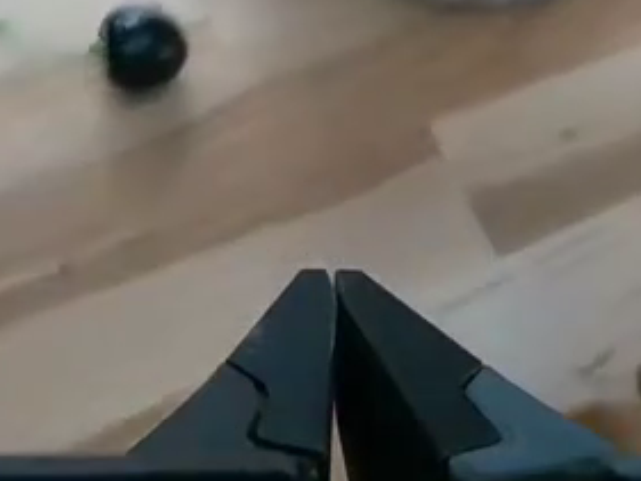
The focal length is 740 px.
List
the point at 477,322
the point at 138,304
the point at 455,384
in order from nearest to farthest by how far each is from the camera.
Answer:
1. the point at 455,384
2. the point at 138,304
3. the point at 477,322

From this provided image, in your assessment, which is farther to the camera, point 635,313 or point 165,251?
point 635,313

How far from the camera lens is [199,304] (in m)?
0.195

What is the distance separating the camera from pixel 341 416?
3.72 inches

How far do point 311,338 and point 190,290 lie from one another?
0.385 feet

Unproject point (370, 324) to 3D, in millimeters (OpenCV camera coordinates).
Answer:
(6, 10, 87)

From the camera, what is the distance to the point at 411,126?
0.220 m

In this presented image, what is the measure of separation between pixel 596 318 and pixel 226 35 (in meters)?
0.136

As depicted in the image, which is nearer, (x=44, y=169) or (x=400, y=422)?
(x=400, y=422)

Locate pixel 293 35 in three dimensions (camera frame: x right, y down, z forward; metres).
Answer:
(-0.009, -0.063, 0.222)

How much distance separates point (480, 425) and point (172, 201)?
0.148m

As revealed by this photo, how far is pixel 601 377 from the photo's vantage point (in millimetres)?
215

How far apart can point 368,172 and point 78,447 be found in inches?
4.18

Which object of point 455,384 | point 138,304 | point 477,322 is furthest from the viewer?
point 477,322

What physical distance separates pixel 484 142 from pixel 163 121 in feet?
0.314

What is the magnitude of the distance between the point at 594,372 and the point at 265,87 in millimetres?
123

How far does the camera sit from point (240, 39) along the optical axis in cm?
21.8

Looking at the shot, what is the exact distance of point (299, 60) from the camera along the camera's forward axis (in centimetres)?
21.9

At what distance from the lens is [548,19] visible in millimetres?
240

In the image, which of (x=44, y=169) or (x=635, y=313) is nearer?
(x=44, y=169)

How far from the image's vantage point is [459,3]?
0.757ft

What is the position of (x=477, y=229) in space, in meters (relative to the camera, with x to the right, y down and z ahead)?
(0.046, -0.004, 0.221)

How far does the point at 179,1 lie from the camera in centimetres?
21.8
